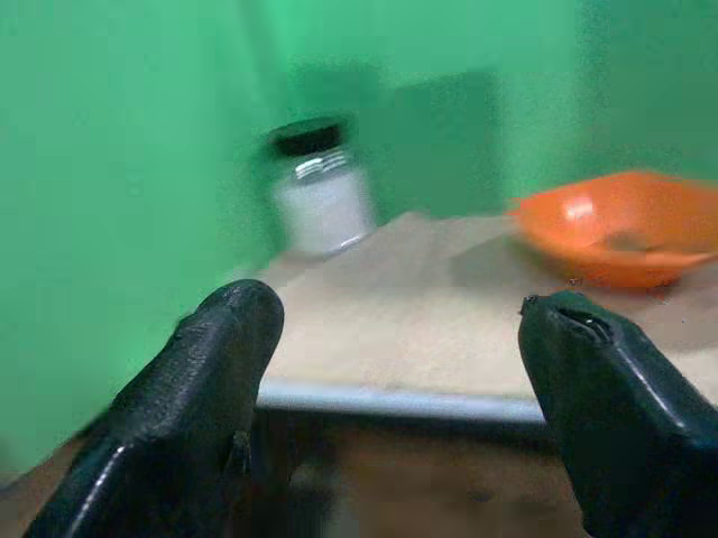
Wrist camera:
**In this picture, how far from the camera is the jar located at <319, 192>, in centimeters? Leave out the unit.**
52.1

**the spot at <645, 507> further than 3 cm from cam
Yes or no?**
Yes.

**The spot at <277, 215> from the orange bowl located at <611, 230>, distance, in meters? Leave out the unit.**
0.373

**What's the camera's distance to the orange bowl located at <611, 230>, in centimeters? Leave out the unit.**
45.2

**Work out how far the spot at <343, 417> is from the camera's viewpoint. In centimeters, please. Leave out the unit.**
34.6

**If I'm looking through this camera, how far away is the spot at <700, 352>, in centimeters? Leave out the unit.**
31.2

